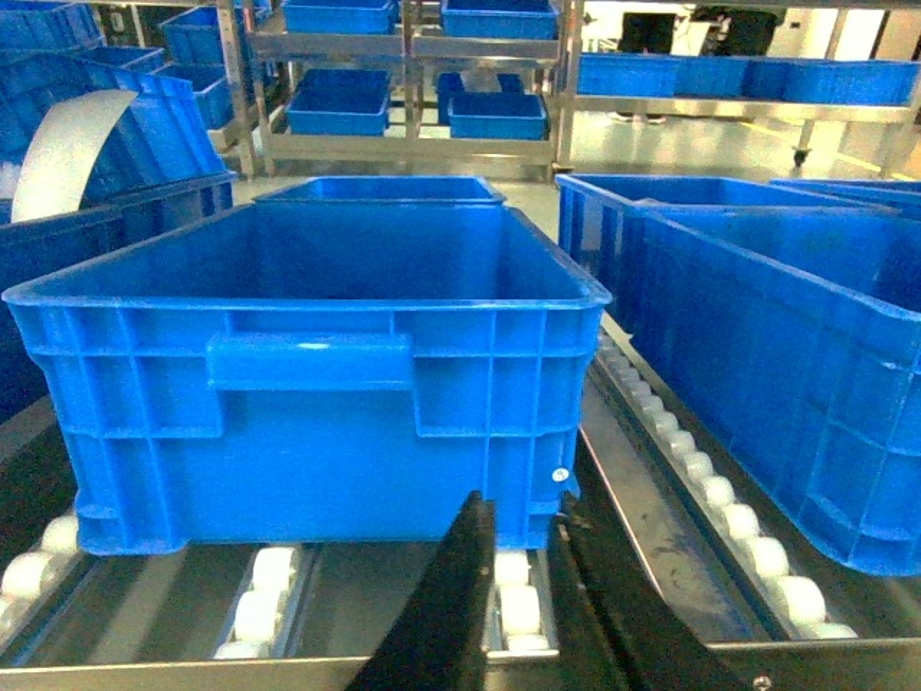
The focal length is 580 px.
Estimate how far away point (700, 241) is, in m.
0.539
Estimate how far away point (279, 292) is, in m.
0.723
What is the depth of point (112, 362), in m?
0.308
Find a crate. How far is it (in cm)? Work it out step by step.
Position in the image: (310, 405)
Opposite edges: (42, 369), (588, 361)
Size in pixels = √((588 - 42)² + (369 - 361)²) = 546 px
Actual size ≈ 29.9 cm
Distance from the camera = focal length · actual size / size in pixels = 580 · 29.9 / 546 = 31.8 cm
